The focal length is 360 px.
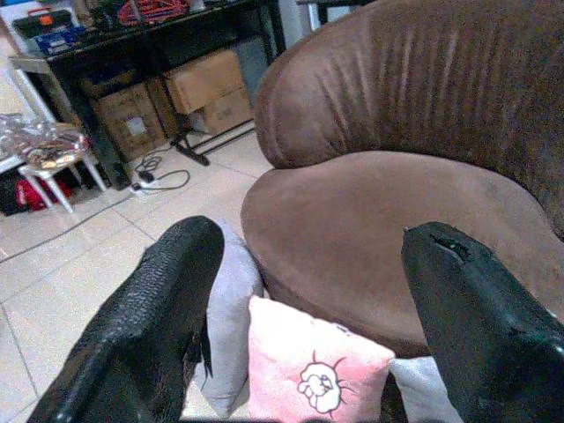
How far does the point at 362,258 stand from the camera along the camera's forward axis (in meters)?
0.66

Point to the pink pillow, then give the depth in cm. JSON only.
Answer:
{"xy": [317, 380], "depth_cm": 59.3}

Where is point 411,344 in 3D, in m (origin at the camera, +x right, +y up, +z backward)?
(0.198, -0.210, -0.570)

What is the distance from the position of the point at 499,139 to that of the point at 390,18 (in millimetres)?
403

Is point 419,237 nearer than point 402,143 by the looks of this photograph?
Yes

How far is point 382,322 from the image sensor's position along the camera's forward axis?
59.2cm

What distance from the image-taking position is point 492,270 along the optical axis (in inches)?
2.77

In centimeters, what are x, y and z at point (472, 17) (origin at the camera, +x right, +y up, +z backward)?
(41.5, 43.3, -80.2)

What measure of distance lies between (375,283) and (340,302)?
0.07 m

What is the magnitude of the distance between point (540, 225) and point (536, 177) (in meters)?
0.10

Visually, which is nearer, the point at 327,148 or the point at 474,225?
the point at 474,225

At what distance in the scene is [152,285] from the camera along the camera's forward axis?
6.6 cm

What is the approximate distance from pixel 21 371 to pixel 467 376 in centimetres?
141.6

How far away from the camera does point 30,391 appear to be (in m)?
1.04

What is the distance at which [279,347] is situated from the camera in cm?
63.4

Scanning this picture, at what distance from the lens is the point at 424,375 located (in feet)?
1.65

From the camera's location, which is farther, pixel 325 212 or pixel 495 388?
pixel 325 212

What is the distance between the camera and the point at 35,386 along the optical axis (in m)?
1.05
